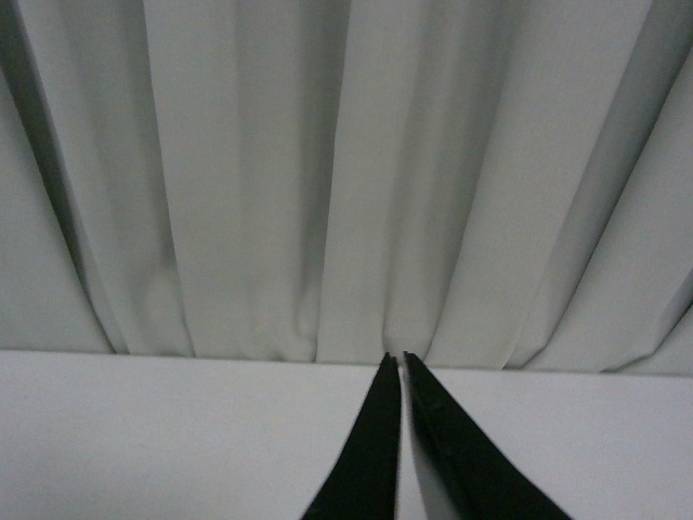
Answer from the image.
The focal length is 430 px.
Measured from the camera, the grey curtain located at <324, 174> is 38 centimeters away.
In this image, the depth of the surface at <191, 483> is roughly 39 centimeters.
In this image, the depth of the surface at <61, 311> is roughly 46 centimeters.
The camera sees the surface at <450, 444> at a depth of 7 centimeters.
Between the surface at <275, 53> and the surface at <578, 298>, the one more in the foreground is the surface at <275, 53>.
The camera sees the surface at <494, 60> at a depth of 32 centimeters.
